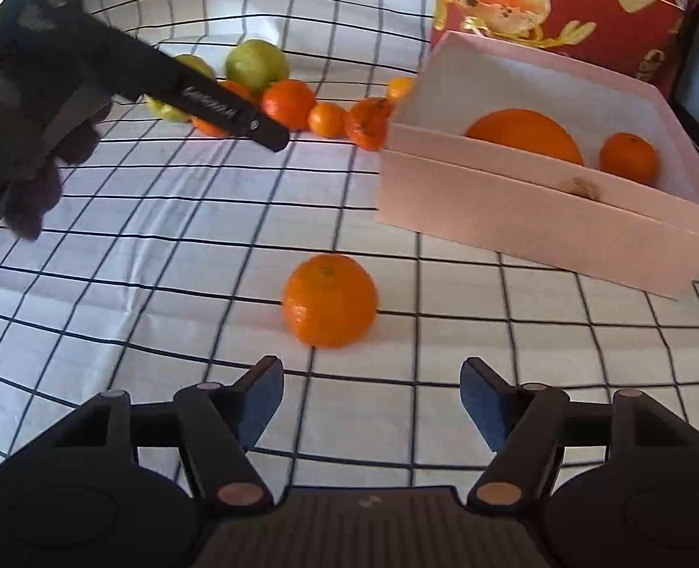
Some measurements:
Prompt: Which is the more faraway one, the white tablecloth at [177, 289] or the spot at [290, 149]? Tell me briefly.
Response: The spot at [290, 149], it's more distant.

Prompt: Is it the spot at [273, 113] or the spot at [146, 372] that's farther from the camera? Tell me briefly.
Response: It would be the spot at [273, 113].

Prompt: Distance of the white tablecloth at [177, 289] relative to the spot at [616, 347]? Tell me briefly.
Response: About 23.7 centimetres, straight-line.

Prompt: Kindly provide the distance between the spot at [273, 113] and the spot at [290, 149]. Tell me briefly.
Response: It's about 3.3 centimetres.

